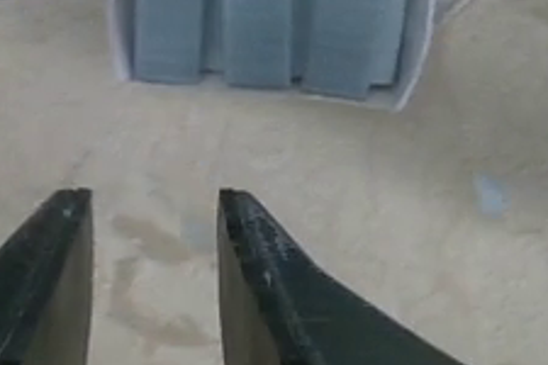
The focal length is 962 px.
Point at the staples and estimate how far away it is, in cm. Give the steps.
Location: (264, 13)
Endpoints: (222, 23), (290, 23)
Apparent size = 290 - 222 = 68 px
True size ≈ 1.3 cm
Distance = focal length · true size / apparent size = 962 · 1.3 / 68 = 18.4 cm
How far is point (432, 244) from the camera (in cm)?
20.8
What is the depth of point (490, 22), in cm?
18.4
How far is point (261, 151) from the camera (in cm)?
20.4
